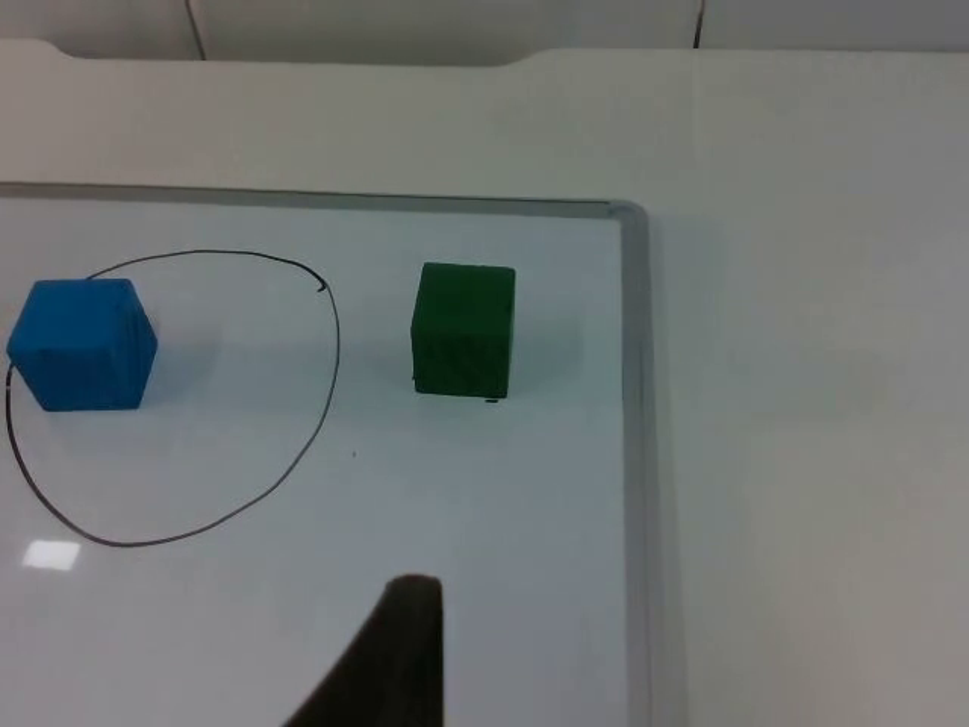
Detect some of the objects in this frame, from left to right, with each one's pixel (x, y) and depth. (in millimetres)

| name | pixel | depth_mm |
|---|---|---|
| blue cube | [88, 344] | 445 |
| green cube | [462, 321] | 452 |
| whiteboard | [520, 508] | 439 |

